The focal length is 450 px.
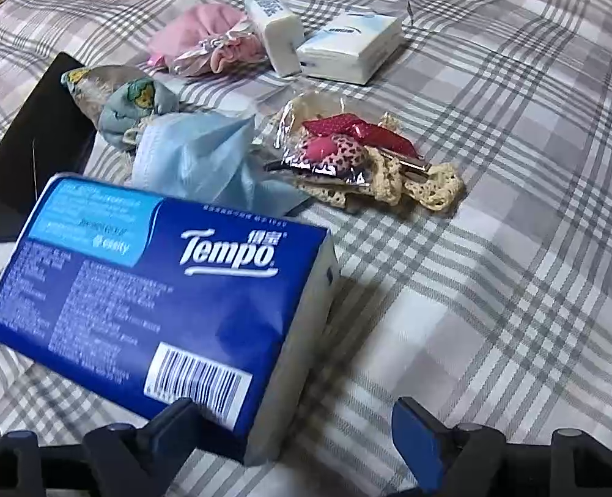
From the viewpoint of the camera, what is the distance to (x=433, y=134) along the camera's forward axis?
277 mm

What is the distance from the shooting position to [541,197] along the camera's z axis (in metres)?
0.241

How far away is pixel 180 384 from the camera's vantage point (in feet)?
0.502

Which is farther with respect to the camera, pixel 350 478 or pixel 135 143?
pixel 135 143

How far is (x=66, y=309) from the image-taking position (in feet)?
0.576

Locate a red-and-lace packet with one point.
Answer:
(352, 154)

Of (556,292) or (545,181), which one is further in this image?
(545,181)

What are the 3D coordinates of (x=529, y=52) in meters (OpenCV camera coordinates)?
(0.194, -0.177, 0.342)

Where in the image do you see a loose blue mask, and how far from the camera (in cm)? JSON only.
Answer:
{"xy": [193, 154], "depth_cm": 21.6}

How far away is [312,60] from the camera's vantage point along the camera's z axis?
31.4 centimetres

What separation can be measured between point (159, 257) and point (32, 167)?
173mm

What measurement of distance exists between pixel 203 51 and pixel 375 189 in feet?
0.654

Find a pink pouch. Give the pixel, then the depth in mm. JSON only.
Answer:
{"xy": [199, 35], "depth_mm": 335}

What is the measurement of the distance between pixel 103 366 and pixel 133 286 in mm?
34

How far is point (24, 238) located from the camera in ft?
0.663

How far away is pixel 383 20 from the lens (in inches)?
12.61

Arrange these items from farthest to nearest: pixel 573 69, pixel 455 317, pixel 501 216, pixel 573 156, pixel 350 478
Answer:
pixel 573 69 > pixel 573 156 > pixel 501 216 > pixel 455 317 > pixel 350 478

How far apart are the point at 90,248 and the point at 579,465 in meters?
0.195

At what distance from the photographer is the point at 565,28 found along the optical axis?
0.417 metres

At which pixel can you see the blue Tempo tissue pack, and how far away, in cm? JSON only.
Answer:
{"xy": [150, 295], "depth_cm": 17.1}

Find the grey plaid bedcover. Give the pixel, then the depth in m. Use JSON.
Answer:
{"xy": [566, 258], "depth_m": 0.218}

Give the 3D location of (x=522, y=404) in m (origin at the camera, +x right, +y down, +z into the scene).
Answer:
(0.100, 0.070, 0.184)
